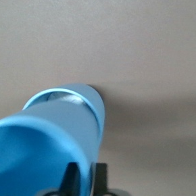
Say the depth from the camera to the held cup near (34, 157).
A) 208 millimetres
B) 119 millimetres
A
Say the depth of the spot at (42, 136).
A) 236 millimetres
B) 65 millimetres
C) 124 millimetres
A
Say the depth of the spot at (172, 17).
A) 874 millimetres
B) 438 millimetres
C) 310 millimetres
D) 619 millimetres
C
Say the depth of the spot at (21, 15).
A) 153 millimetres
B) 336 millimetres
B
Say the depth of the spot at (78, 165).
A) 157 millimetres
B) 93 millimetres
A
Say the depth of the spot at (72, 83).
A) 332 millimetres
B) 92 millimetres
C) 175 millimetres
A
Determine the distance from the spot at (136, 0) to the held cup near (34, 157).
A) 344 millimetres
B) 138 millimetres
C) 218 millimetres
C
